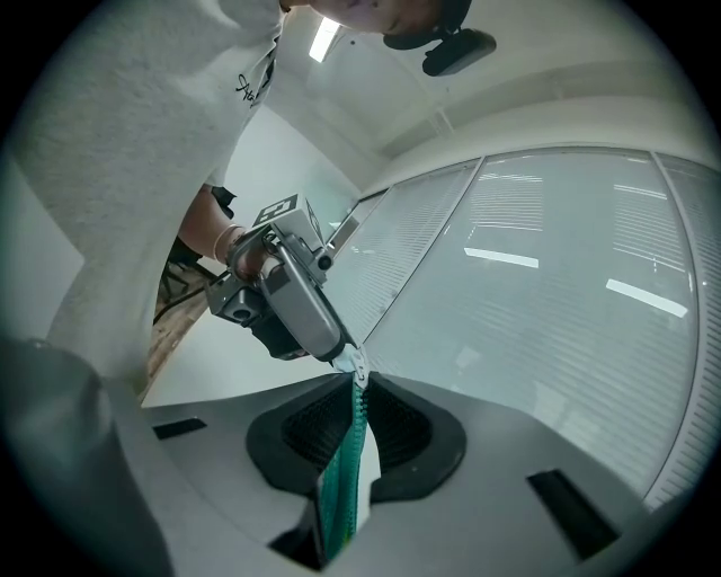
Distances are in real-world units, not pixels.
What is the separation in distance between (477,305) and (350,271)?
93.9 centimetres

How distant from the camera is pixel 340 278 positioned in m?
1.351

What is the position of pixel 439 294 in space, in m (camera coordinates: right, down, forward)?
(0.310, 0.017, 0.636)

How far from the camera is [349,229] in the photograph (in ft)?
8.058

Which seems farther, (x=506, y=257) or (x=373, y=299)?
(x=373, y=299)

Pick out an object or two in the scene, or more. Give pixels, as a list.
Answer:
- pouch (340,486)

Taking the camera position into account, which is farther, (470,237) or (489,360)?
(470,237)

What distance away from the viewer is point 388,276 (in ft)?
3.032

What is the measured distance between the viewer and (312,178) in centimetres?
213.2

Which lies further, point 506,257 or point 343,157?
point 343,157

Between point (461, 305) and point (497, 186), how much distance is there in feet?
2.301

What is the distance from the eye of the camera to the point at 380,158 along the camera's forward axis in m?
2.518

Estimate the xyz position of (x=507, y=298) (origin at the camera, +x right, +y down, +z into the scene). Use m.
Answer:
(0.461, 0.024, 0.439)

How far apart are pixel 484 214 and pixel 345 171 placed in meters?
2.379

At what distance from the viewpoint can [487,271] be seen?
0.533 meters

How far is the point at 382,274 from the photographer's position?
0.974 meters

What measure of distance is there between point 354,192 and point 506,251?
8.273 ft

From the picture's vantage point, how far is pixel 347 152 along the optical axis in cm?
222.7
